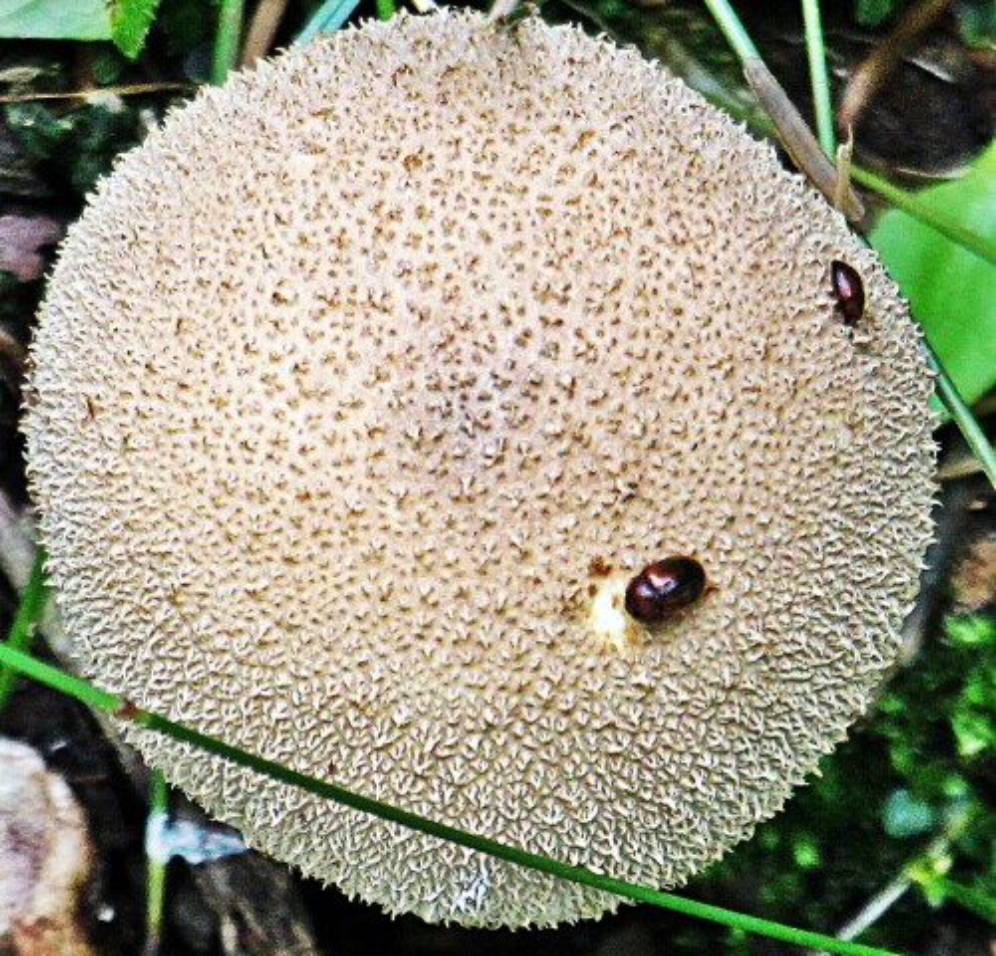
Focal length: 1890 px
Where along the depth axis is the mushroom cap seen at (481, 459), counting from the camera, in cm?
About 8.8 cm from the camera.
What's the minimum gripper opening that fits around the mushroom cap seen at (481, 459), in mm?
My estimate is 44 mm.
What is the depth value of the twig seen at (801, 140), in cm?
Somewhere near 10.3 cm.
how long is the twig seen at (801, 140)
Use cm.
Roughly 1.1 cm at its longest.
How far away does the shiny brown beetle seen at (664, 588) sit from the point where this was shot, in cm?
About 8.8 cm from the camera.
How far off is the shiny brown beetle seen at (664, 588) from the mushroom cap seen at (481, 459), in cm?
About 1.0 cm, straight-line.
